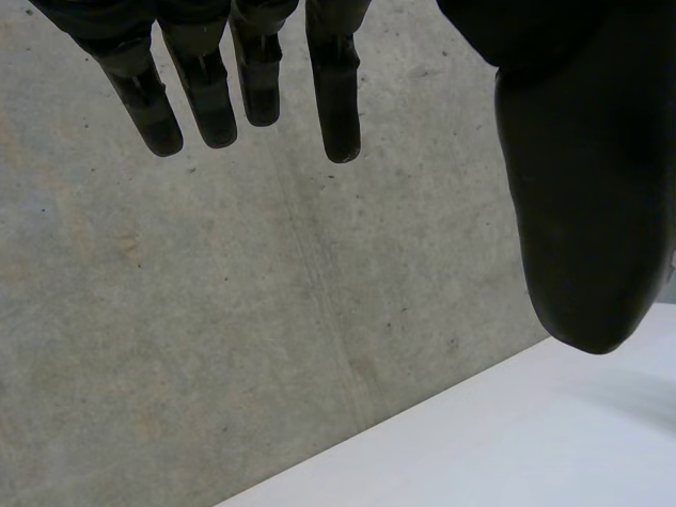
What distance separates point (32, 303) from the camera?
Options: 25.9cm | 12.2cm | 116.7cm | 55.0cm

55.0cm

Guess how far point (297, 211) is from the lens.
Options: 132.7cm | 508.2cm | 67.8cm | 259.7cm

67.8cm

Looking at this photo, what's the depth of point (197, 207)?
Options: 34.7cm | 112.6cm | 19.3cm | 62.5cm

62.5cm

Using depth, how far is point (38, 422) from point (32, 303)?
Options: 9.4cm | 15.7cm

15.7cm

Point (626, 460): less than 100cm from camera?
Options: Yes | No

Yes

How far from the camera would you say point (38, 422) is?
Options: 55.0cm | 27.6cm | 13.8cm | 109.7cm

55.0cm

